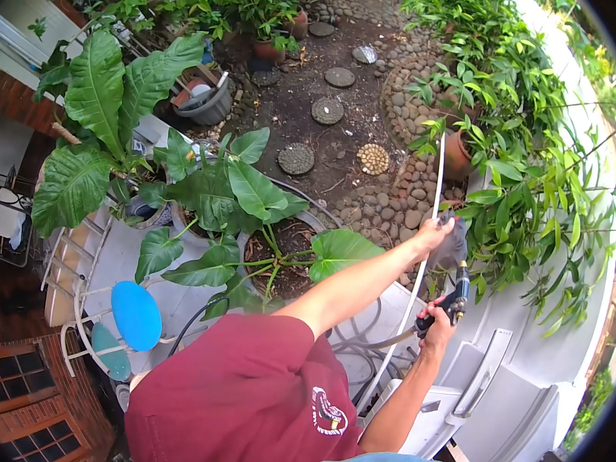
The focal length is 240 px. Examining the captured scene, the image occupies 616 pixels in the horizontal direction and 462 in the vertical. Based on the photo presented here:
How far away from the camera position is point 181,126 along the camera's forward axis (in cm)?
155.0

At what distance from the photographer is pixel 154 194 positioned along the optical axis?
926mm

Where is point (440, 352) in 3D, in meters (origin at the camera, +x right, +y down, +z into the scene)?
(0.251, 0.225, 0.348)

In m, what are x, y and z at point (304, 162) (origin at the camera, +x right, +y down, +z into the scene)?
(-0.020, -0.477, 1.621)

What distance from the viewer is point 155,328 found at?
2.726 ft

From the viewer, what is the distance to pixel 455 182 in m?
1.403

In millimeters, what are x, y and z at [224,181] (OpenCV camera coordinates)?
(-354, -210, 950)

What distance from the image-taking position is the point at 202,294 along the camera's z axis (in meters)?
1.323

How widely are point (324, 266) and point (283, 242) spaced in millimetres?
399

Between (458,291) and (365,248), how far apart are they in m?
0.349

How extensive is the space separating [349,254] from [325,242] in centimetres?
8.6

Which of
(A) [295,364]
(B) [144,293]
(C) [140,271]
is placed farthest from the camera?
(B) [144,293]

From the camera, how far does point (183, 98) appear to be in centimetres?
130.0

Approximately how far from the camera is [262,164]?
1741mm

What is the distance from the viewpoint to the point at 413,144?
1.129m

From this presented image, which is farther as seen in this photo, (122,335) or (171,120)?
(171,120)

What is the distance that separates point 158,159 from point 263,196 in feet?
2.209

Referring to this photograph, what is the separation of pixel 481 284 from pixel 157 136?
81.55 inches

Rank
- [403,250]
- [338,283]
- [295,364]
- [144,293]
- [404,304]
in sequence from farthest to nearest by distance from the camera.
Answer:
1. [404,304]
2. [144,293]
3. [403,250]
4. [338,283]
5. [295,364]

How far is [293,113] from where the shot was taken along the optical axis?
1708mm

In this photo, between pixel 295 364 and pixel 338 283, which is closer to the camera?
pixel 295 364

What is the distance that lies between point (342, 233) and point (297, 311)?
0.386 metres

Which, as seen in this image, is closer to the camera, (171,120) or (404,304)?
(404,304)
